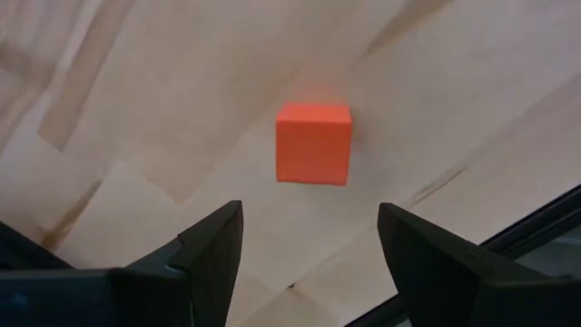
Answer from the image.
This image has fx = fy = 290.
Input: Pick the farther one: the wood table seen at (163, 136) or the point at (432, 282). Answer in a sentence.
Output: Measured from the camera, the farther of the wood table seen at (163, 136) and the point at (432, 282) is the wood table seen at (163, 136).
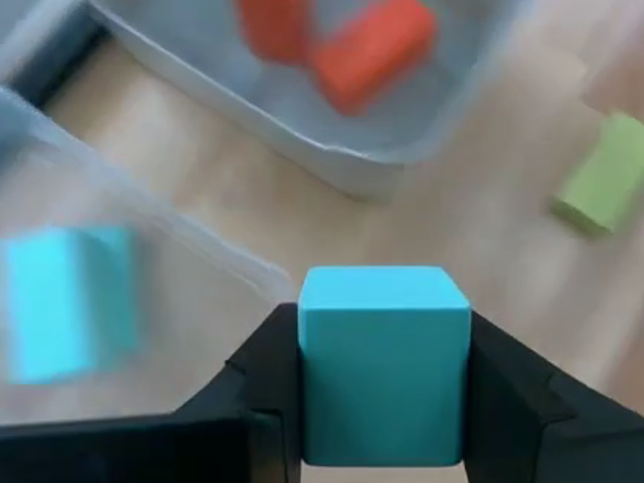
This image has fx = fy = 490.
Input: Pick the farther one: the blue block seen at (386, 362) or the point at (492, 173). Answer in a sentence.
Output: Measured from the camera, the farther of the blue block seen at (386, 362) and the point at (492, 173) is the point at (492, 173).
